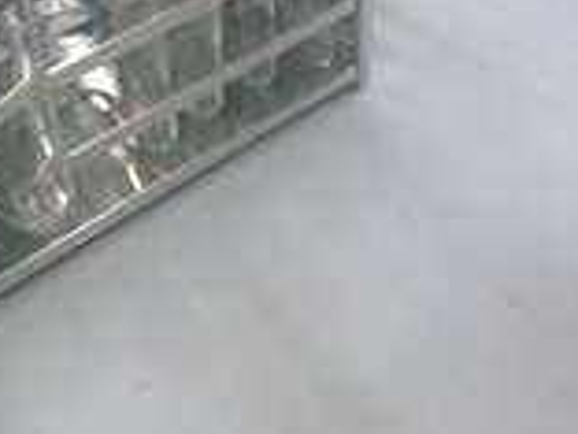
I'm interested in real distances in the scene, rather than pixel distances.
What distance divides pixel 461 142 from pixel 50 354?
0.161 meters

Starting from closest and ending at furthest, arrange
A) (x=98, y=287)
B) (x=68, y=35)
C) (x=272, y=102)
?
1. (x=68, y=35)
2. (x=98, y=287)
3. (x=272, y=102)

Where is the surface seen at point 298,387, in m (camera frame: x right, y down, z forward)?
(0.002, 0.049, 0.230)

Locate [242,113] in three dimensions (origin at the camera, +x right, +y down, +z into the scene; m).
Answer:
(-0.017, -0.037, 0.290)

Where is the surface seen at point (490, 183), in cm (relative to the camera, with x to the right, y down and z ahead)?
(6.7, -1.1, 28.2)

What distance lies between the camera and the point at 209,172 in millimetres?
293

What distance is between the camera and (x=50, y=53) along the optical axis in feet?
0.740

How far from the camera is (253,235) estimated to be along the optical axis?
271 millimetres

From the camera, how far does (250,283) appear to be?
0.257m

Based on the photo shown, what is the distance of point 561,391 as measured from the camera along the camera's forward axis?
0.741 ft

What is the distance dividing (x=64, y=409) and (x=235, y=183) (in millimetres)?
102

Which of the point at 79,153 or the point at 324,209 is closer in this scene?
the point at 79,153

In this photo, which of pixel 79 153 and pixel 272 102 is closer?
pixel 79 153

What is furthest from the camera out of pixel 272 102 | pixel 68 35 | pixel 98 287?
pixel 272 102

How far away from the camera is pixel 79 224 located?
261 millimetres

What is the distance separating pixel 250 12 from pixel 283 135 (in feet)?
0.167

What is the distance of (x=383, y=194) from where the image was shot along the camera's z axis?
281 millimetres

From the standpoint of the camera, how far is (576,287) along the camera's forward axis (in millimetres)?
250

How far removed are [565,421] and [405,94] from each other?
14.3 cm

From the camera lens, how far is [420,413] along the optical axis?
223mm

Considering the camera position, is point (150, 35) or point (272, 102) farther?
point (272, 102)

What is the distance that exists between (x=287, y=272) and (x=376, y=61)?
115mm
